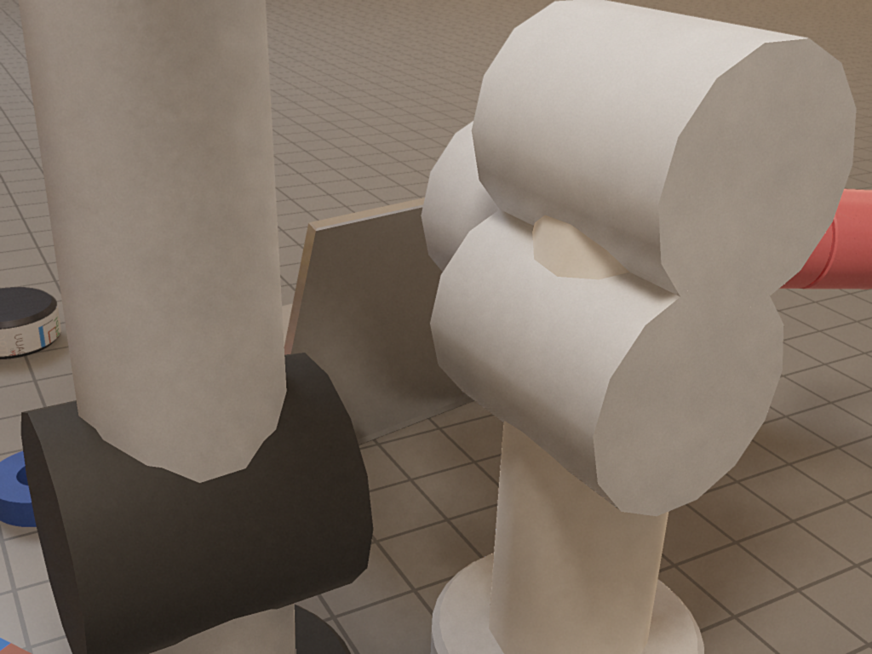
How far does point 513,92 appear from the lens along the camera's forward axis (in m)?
0.419

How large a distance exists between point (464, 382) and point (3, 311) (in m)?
0.546

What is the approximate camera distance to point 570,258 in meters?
0.410

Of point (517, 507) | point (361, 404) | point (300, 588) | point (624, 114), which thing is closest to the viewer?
point (624, 114)

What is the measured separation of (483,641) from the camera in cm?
50.9

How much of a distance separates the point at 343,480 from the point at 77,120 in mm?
172

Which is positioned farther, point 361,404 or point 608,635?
point 361,404

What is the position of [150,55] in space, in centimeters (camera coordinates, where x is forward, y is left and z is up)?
(31.9, 9.2, 8.7)

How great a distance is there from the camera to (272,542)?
393mm

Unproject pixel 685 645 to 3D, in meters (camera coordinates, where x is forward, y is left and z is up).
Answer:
(0.512, -0.129, -0.164)

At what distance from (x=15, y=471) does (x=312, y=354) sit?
0.717 feet

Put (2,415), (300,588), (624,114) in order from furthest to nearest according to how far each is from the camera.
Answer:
(2,415) > (300,588) > (624,114)

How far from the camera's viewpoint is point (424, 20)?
9.053 feet

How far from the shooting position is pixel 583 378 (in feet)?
1.269

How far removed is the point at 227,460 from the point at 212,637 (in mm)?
84

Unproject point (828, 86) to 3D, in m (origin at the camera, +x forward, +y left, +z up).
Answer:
(0.380, -0.151, 0.092)

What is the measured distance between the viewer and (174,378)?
1.190ft

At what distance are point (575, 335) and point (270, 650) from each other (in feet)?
0.633

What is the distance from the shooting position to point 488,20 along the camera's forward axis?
281.9 cm

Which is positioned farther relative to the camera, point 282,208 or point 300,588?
point 282,208

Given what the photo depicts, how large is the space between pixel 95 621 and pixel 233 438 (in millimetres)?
82

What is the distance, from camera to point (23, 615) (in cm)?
56.5
